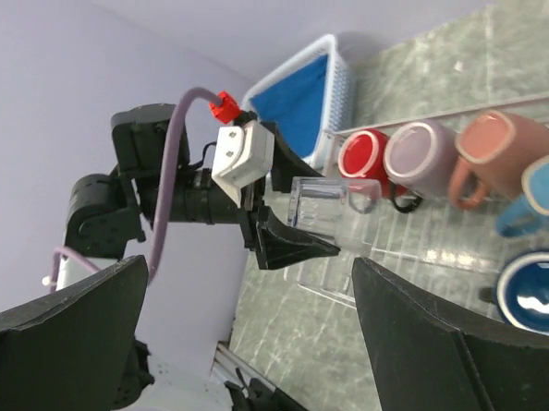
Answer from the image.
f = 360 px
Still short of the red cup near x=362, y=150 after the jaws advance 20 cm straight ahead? yes
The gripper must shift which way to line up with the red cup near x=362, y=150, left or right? right
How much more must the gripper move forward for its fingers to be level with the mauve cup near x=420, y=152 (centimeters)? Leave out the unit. 25.6
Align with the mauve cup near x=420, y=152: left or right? right
